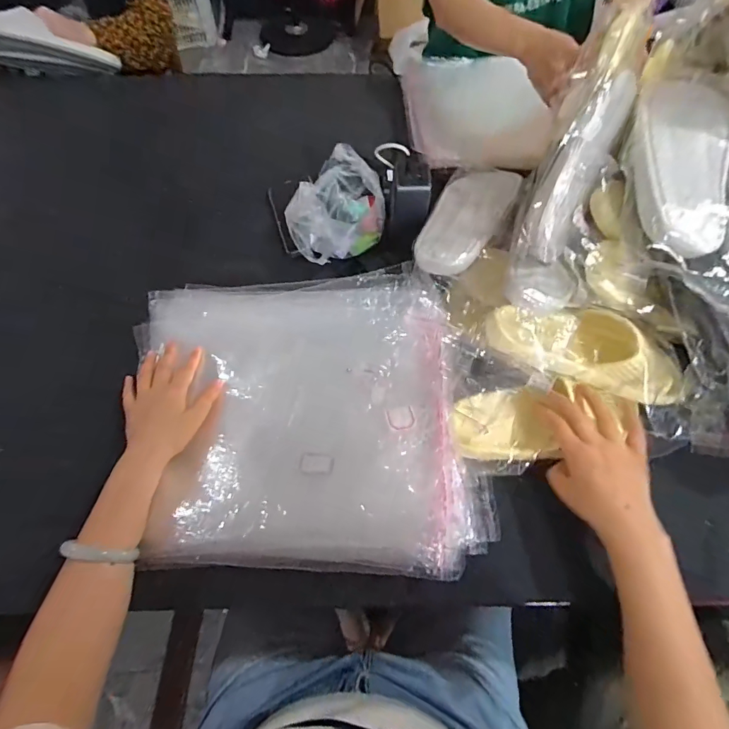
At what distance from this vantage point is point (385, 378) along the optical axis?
1.659 ft

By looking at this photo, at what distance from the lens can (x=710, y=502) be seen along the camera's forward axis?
0.472 metres

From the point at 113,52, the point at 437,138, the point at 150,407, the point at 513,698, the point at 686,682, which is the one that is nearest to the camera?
the point at 686,682

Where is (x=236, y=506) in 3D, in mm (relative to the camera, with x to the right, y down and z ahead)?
(-134, 149, 431)

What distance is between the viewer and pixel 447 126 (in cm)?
75.8

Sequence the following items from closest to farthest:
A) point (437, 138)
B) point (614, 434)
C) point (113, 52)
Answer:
point (614, 434) → point (437, 138) → point (113, 52)

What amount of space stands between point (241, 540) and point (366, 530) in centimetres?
12.9

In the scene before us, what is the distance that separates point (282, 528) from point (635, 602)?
34.0 cm

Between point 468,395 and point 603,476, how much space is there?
15.8 centimetres

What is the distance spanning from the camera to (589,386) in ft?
1.489

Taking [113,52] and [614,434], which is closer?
[614,434]

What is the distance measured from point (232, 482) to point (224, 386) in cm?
13.4

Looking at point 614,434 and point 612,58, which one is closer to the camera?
point 614,434

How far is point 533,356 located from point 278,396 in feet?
0.957

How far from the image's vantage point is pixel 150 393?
0.489 meters

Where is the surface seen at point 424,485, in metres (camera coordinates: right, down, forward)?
(0.065, 0.130, 0.440)

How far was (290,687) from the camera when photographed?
0.514 m

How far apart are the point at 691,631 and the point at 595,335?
0.279 meters

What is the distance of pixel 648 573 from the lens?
0.368 m

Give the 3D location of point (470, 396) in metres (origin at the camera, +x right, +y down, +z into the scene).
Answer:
(0.125, 0.038, 0.487)

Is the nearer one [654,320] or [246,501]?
[246,501]

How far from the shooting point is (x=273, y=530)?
0.431 m

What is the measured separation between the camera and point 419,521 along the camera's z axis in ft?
1.407
